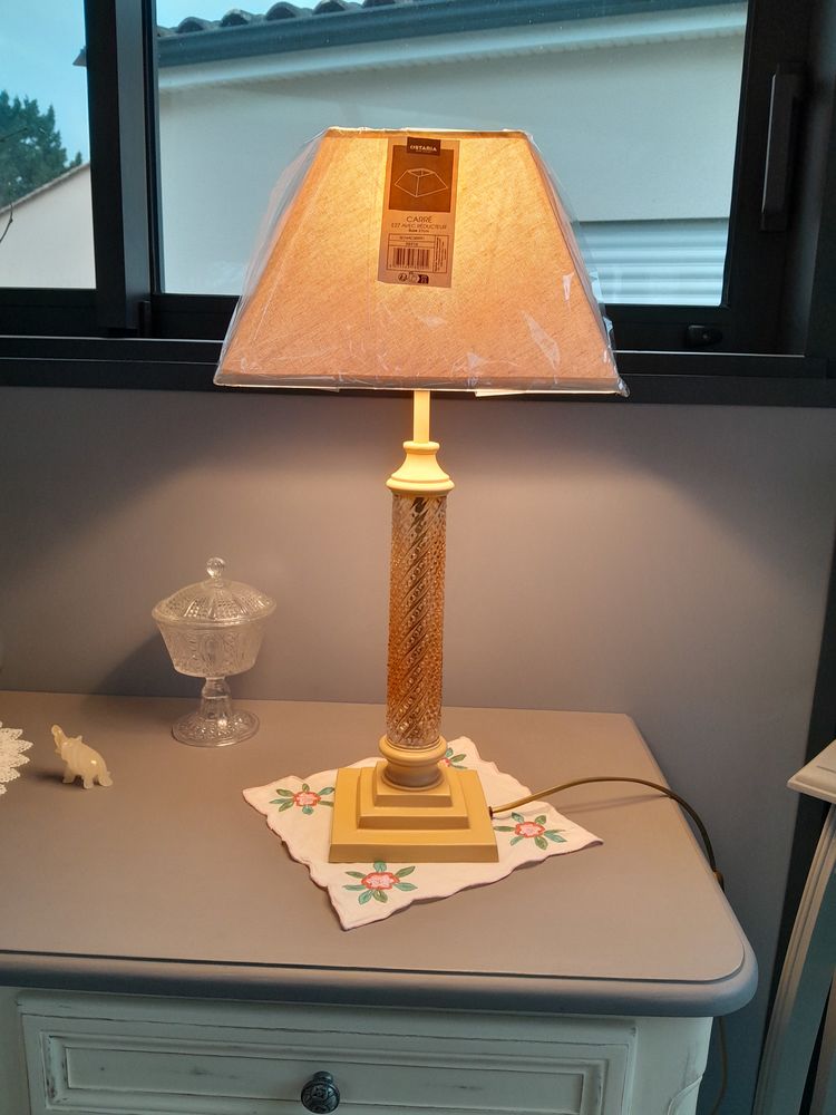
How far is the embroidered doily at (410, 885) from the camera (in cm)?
79.1
